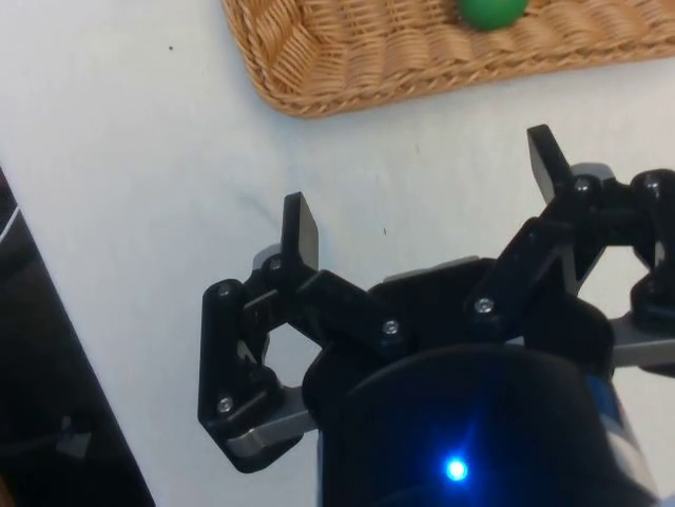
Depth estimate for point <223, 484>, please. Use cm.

Around 62.5 cm

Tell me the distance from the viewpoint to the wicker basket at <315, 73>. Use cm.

Around 41.7 cm

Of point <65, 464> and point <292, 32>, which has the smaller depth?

Point <292, 32>

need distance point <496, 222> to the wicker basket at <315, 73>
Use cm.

Around 17.2 cm

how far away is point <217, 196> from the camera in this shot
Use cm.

Around 49.8 cm

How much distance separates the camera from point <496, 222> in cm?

Around 47.8 cm

